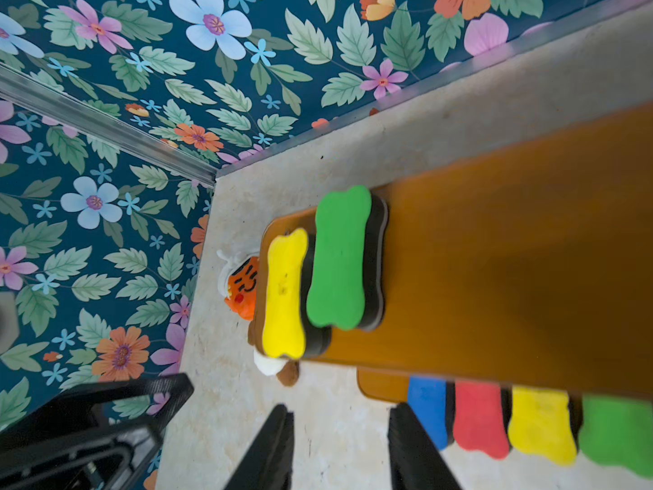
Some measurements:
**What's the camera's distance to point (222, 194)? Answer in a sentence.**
Point (222, 194) lies at roughly 25 in from the camera.

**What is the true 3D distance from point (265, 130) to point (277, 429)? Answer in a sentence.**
Point (265, 130) and point (277, 429) are 21 in apart.

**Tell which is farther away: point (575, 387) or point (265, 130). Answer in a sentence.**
Of point (575, 387) and point (265, 130), the one with the larger depth is point (265, 130).

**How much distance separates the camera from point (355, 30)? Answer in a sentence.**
The distance from the camera to point (355, 30) is 13 in.

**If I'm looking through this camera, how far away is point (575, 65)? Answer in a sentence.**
The camera is separated from point (575, 65) by 10 in.

